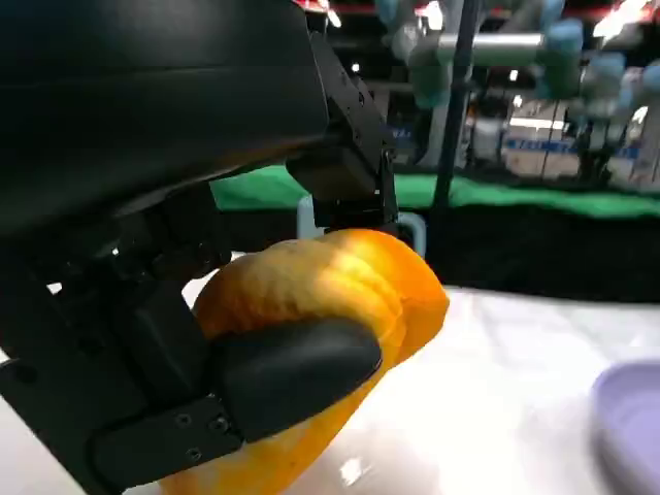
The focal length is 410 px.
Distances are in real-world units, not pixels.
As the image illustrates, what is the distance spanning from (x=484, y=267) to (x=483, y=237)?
0.174ft

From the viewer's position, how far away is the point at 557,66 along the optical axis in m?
0.968

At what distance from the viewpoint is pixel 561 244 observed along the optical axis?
2.176 feet

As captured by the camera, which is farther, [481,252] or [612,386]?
[481,252]

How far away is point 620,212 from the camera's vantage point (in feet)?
2.084

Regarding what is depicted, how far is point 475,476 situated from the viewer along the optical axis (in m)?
0.183

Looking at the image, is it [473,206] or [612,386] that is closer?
[612,386]

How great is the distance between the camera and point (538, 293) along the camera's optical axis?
0.683 metres

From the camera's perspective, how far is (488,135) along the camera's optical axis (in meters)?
1.151

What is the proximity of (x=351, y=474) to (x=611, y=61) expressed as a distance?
45.40 inches

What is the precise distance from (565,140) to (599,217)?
22.28 inches

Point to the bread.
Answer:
(299, 283)

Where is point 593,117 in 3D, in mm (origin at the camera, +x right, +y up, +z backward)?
(633, 326, -987)

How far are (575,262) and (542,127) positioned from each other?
61.4 cm

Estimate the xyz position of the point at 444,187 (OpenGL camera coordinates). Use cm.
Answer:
(18.7, 10.7, -69.7)

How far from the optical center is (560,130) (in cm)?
110.5

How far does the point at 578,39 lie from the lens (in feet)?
3.031

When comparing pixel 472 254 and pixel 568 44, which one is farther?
pixel 568 44
